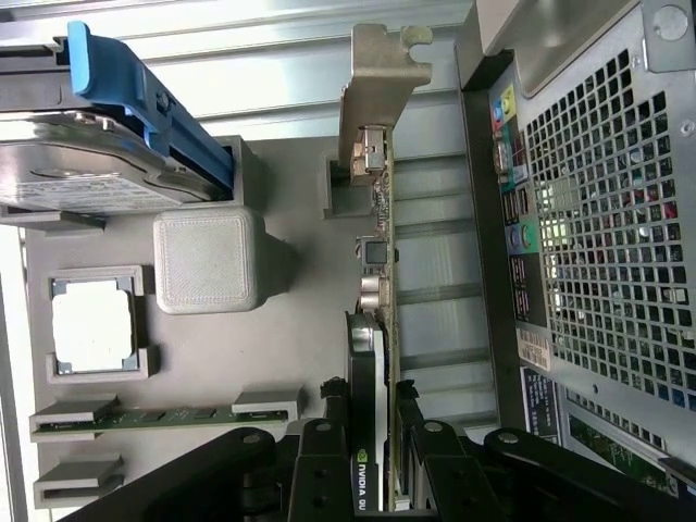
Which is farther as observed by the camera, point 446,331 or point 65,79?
point 446,331

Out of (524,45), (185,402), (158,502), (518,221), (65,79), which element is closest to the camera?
(158,502)

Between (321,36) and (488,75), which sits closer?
(488,75)

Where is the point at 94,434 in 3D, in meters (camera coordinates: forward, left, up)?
(0.228, 0.136, -0.091)

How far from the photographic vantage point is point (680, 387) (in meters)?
0.126

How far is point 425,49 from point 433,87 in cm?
2.4

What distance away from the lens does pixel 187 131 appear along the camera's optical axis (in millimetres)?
155

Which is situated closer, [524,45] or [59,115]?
[59,115]

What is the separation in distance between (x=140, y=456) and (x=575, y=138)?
0.921 ft

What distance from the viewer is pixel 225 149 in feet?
0.712

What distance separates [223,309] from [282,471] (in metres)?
0.044

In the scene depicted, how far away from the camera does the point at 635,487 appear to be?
0.268 feet

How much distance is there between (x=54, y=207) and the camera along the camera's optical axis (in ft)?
0.686

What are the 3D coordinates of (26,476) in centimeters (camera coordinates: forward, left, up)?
(26.0, 19.6, -12.9)

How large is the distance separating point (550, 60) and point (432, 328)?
0.153 m

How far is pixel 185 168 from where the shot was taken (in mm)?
165

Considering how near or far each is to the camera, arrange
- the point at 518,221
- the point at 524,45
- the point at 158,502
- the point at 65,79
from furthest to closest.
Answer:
the point at 518,221 > the point at 524,45 > the point at 65,79 > the point at 158,502

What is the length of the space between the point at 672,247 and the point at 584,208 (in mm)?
46

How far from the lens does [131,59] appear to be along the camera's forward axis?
0.356 ft

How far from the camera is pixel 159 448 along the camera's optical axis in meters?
0.252

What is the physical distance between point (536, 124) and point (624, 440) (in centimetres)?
13.9

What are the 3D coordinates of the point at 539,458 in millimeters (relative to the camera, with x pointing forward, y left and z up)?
(94, -43, -43)

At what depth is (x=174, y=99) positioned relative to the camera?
0.142m
